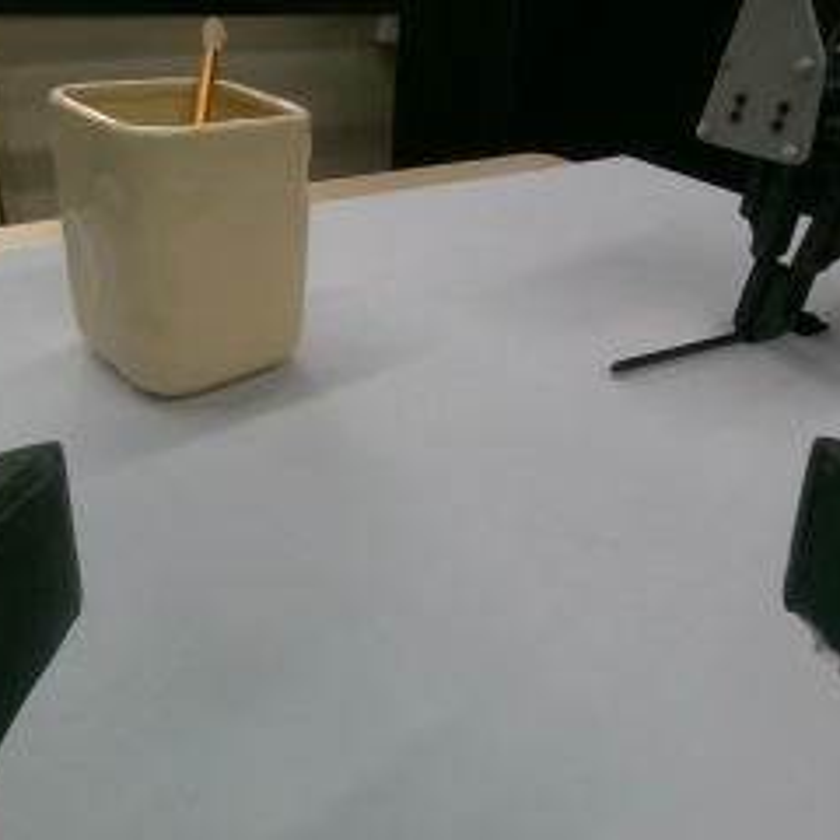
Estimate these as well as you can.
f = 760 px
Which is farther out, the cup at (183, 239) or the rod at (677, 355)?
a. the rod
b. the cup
a

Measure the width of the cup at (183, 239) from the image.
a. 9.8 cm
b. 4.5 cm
a

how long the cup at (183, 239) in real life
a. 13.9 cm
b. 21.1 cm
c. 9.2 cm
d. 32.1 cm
a

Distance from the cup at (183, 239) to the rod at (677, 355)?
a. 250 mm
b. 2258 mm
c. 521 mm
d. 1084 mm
a

